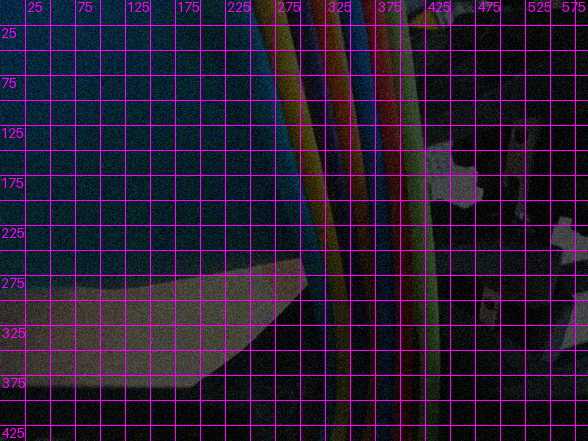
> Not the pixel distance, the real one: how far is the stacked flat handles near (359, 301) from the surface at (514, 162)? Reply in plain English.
The distance is about 5 in.
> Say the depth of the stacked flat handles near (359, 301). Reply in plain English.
Looks like 3 in.
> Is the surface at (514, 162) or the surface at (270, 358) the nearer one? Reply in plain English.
the surface at (270, 358)
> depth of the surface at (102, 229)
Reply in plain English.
Roughly 3 in from the viewpoint.
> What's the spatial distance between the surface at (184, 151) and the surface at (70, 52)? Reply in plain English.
Roughly 1 in in a straight line.
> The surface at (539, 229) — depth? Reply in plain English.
7 in or so.
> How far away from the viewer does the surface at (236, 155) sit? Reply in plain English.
Somewhere near 3 in.
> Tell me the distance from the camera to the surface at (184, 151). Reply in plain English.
Its depth is about 3 in.
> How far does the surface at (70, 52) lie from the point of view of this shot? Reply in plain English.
The camera is 3 in from the surface at (70, 52).
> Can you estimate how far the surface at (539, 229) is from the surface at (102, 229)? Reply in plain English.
About 7 in apart.
